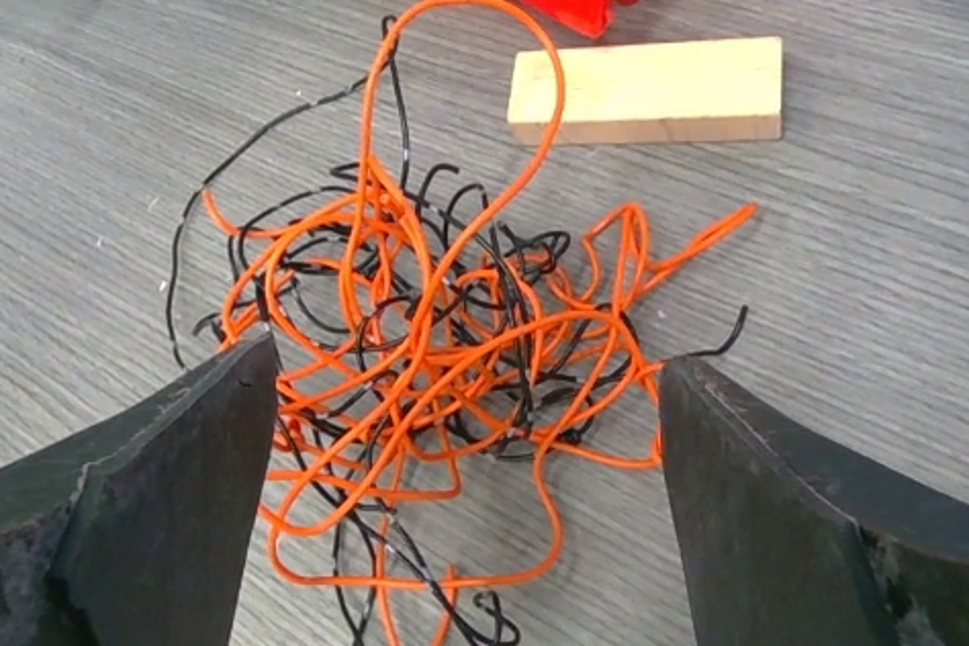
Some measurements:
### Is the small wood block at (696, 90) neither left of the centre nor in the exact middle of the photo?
yes

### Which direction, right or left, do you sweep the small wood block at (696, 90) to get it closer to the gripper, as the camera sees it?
left

